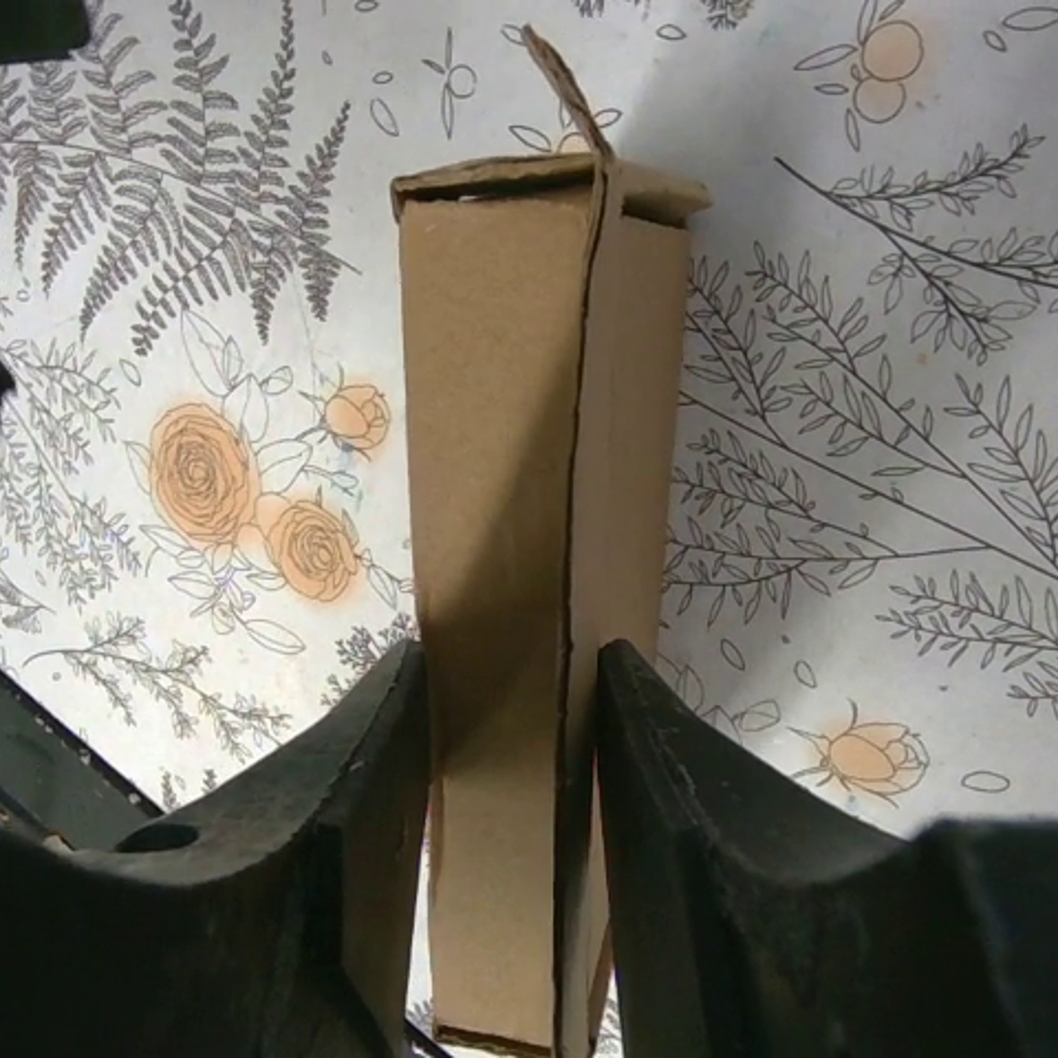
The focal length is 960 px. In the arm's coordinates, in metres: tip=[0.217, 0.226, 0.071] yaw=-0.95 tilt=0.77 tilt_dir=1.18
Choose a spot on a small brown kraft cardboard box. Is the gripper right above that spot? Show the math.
Small brown kraft cardboard box: at (545, 243)
Spot straight below the gripper: (639, 569)
Gap right in the image: about 0.015 m, ignoring height (the point only appears left of the landing spot because of the viewpoint)
Gap up in the image: about 0.061 m
Image right, in the arm's axes = (cos(yaw), sin(yaw)) = (cos(-0.95), sin(-0.95)) = (0.582, -0.813)
Image up, in the arm's axes = (-sin(yaw), cos(yaw)) = (0.813, 0.582)
Move = gap right * image right + gap up * image up = 0.015 * (0.582, -0.813) + 0.061 * (0.813, 0.582) = (0.058, 0.023) m
New position = tip + move = (0.217, 0.226) + (0.058, 0.023) = (0.275, 0.249) m
Distance to move = sqrt(0.058^2 + 0.023^2) = 0.062 m
Lined up (within 0.02 m)? 0.062 >= 0.02, so no
